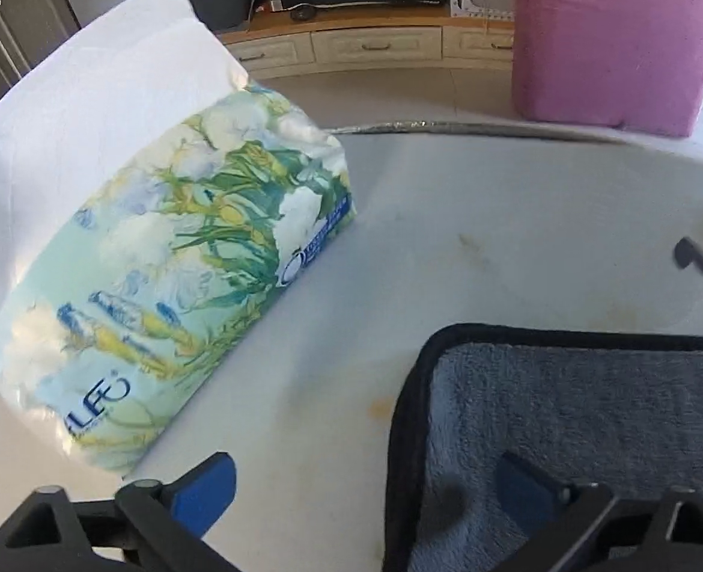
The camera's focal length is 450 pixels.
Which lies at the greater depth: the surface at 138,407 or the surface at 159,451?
surface at 159,451
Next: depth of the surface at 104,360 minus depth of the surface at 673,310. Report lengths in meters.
-0.050
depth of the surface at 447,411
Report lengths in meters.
0.160
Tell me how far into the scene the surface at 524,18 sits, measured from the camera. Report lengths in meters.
1.159
